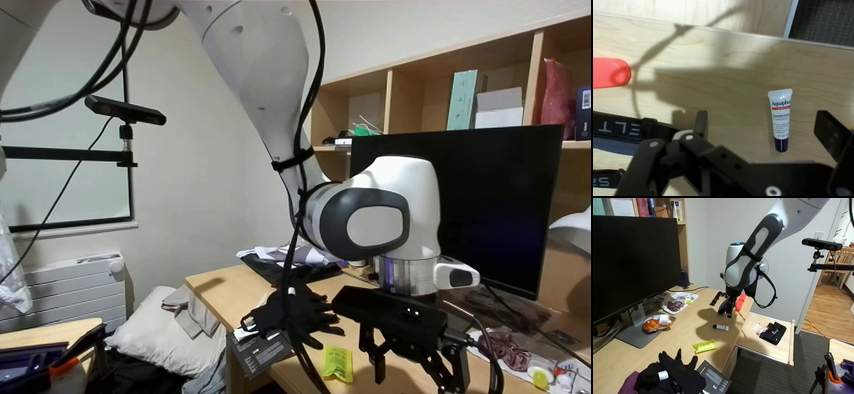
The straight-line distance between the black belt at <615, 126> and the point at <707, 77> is 138 mm.
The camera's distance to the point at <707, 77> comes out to 251 mm.
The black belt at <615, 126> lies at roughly 262 mm from the camera.
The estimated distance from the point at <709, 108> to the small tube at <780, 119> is 92 mm.
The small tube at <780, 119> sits 244 mm from the camera.
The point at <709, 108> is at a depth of 265 mm.
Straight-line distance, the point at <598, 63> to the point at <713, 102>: 151 mm.
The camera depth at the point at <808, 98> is 248 mm.
